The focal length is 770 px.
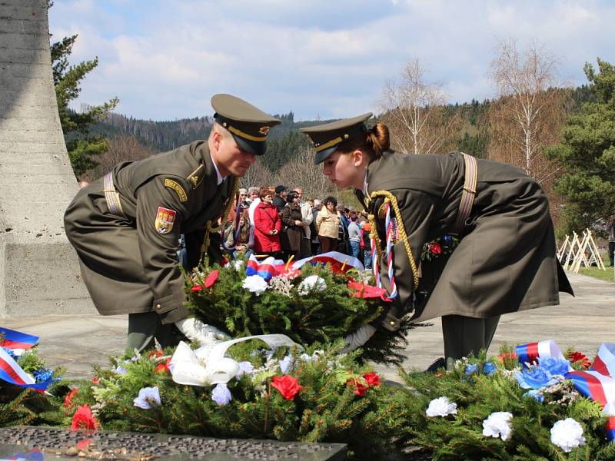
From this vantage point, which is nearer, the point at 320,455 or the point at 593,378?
the point at 320,455

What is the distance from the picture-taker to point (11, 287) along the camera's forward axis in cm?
852

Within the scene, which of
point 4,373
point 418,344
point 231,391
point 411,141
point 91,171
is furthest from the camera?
point 91,171

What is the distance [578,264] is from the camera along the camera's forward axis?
24.2 m

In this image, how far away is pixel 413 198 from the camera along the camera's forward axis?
4.13 meters

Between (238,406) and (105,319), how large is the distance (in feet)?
19.4

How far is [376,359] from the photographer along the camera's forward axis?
4469mm

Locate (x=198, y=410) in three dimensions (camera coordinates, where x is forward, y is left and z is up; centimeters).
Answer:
(317, 45, -74)

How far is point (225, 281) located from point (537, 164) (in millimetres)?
37792

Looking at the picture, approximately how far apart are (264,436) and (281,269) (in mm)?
1230

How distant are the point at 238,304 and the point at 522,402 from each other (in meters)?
1.51

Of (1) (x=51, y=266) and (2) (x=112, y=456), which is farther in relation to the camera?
(1) (x=51, y=266)

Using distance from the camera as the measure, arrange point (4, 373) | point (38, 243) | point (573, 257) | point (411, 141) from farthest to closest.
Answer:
point (411, 141) > point (573, 257) > point (38, 243) > point (4, 373)

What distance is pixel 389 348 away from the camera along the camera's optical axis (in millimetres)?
4504

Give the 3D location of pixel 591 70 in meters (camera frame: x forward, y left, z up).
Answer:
(32.69, -12.07, 6.81)

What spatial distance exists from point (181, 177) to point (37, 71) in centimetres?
549

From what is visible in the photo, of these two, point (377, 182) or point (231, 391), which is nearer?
point (231, 391)

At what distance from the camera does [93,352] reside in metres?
6.59

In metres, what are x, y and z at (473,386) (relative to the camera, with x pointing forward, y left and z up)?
(3.55, -0.77, -0.72)

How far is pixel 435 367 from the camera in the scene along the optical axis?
4.68 m

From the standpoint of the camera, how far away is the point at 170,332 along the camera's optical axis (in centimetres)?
461

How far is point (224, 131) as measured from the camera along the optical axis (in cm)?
450

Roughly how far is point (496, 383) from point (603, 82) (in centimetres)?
3109
